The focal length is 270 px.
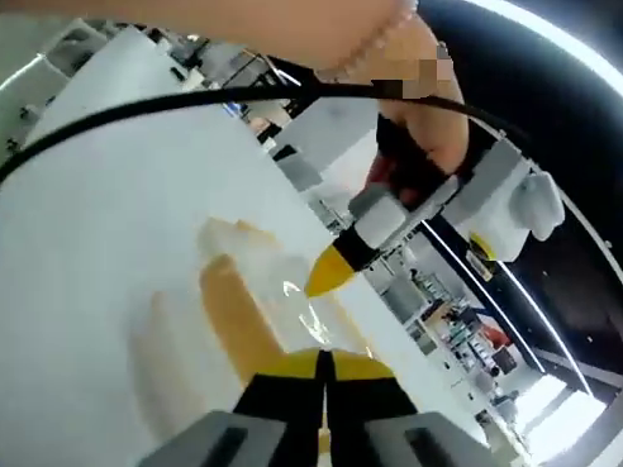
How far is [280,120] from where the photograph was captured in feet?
12.284

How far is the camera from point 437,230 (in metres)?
5.546

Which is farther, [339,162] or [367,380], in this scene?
[339,162]

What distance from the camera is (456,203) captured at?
0.616 ft

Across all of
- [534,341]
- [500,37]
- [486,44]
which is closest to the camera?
[500,37]

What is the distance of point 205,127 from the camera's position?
2.408ft

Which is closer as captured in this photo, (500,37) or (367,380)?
(367,380)

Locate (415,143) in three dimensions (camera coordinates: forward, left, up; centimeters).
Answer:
(18.2, -7.8, 6.8)

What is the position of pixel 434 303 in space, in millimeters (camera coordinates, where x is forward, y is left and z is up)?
(2329, -1192, -680)

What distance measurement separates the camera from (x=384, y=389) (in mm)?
73

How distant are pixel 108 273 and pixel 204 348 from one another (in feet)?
0.299

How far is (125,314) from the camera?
138 mm

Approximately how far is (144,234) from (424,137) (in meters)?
0.248

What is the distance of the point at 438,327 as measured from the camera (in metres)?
2.449

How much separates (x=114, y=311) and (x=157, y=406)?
6.5 cm

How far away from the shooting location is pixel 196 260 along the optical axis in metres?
0.258

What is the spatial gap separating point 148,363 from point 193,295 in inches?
3.57

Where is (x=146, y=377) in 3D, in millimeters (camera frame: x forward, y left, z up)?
(118, 99, -84)

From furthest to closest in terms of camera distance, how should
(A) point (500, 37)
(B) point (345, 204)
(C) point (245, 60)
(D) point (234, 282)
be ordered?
(C) point (245, 60) > (B) point (345, 204) > (A) point (500, 37) > (D) point (234, 282)

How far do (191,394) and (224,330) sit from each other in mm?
59

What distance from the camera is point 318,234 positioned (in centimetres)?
100.8

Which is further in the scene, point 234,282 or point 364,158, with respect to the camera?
point 364,158

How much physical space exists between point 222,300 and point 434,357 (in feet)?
8.141
